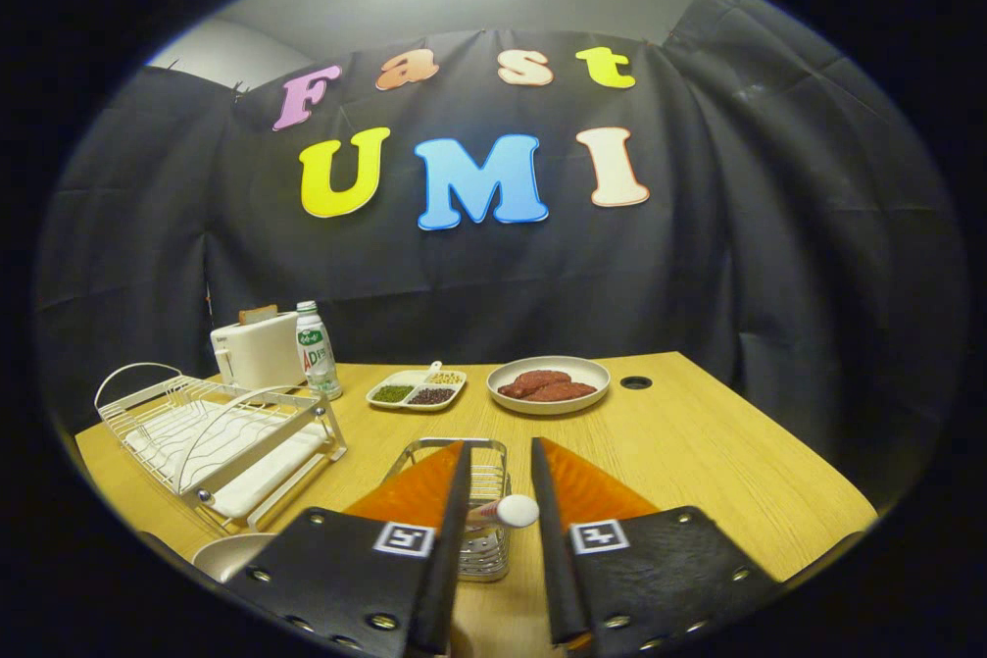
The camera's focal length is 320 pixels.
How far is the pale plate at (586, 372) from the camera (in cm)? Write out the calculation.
Actual span: about 19.6 cm
Edge pixels: (487, 385), (608, 385)
Span in pixels = 608 - 487 = 121 px
Depth = focal length * actual span / span in pixels = 320 * 19.6 / 121 = 51.8 cm
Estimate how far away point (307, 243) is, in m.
0.755
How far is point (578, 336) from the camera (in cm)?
79.2
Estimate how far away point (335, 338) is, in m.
0.789
